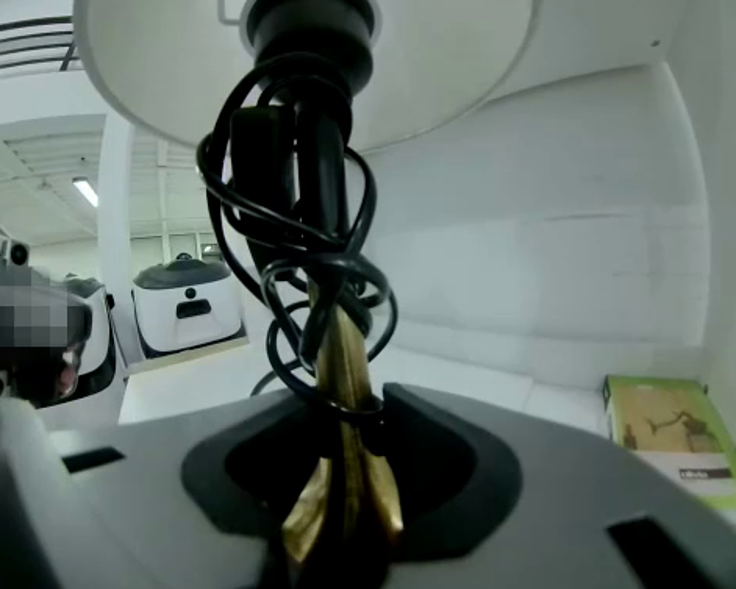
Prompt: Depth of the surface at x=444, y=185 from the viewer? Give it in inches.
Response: about 17.0 in

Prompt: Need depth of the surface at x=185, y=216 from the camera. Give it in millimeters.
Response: about 3628 mm

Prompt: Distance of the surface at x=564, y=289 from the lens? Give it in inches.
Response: about 12.9 in

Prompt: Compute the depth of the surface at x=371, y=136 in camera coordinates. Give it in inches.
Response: about 17.8 in

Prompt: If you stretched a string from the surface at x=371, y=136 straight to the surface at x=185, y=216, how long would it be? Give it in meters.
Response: about 4.879 m

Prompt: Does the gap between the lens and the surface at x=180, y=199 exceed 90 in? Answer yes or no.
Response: yes

